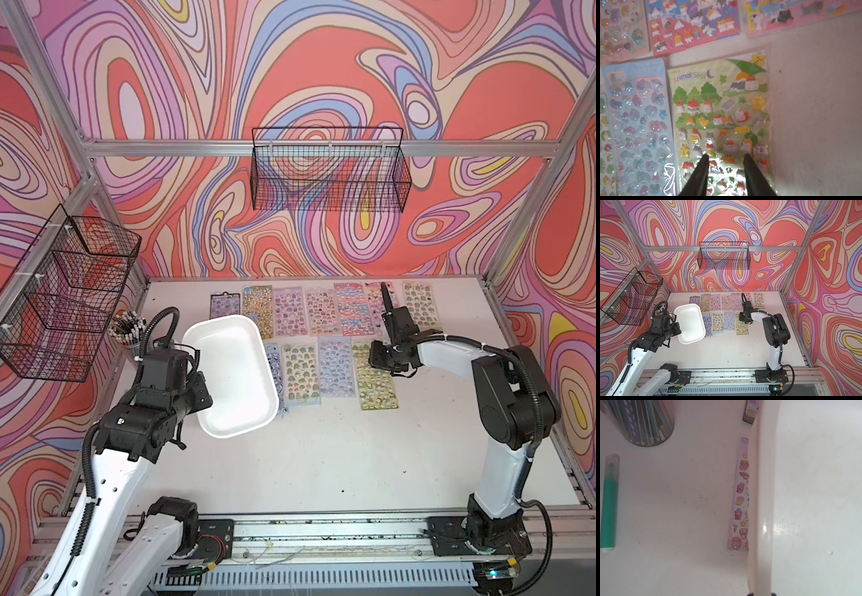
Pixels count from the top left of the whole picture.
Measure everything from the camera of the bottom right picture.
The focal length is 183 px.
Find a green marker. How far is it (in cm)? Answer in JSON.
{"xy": [609, 500], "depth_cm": 27.0}
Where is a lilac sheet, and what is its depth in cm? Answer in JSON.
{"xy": [740, 495], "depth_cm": 31.4}
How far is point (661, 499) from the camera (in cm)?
28.8
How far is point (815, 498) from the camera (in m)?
0.143
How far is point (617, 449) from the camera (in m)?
0.293
